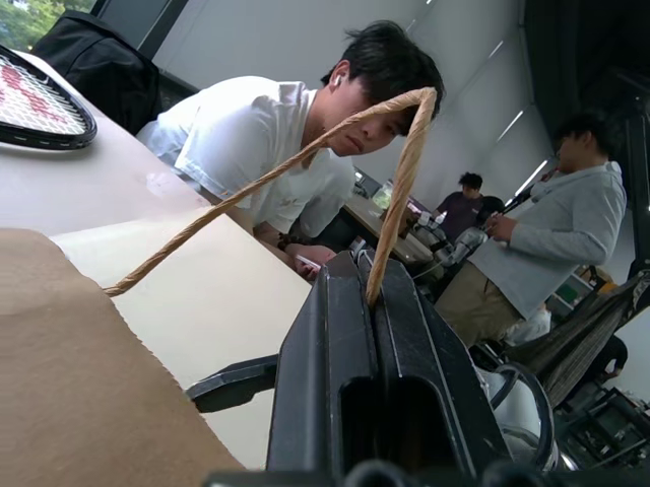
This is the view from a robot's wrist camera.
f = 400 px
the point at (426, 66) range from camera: 28.6 in.
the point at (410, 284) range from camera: 3.0 in.
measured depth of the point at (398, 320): 2.7 in.
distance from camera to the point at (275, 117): 29.6 in.
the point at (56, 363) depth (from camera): 4.1 in.
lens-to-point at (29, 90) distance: 18.8 in.
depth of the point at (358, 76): 29.7 in.
